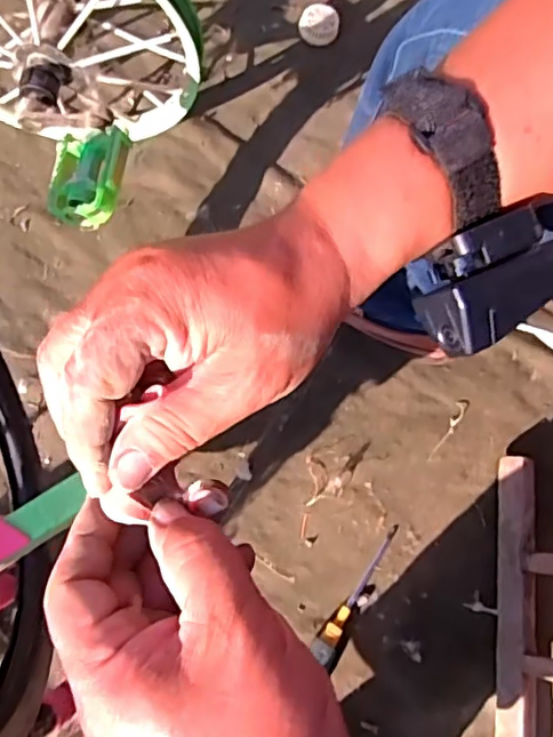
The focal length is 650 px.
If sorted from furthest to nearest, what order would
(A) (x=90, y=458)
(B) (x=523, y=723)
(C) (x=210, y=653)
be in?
(B) (x=523, y=723), (A) (x=90, y=458), (C) (x=210, y=653)

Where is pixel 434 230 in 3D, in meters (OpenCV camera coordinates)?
(0.060, -0.055, 0.263)

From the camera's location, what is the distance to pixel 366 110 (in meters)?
0.459

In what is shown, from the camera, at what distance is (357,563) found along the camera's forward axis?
72.5cm

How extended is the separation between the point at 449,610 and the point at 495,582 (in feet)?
0.199

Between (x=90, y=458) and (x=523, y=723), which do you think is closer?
(x=90, y=458)

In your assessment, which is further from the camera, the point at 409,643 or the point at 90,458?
the point at 409,643

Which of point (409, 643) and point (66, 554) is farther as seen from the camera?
point (409, 643)

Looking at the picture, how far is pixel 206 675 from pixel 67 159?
510mm

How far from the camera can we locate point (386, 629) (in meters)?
0.706

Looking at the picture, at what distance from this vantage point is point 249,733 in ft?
0.654

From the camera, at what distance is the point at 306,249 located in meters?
0.245

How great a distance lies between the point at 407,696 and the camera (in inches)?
27.59

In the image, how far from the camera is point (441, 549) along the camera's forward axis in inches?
29.22

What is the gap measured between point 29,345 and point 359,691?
1.698 ft

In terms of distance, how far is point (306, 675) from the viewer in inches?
8.57

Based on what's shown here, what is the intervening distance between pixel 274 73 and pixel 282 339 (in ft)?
2.456

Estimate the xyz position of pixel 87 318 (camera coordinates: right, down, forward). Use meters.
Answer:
(-0.074, -0.020, 0.243)

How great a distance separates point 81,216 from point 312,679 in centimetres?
45.6

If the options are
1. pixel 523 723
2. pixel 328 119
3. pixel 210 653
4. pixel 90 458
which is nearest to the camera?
pixel 210 653

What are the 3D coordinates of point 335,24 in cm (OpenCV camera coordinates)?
(7.4, -45.9, 87.1)

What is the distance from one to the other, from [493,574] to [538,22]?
0.613 meters

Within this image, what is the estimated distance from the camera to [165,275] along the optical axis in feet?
0.744
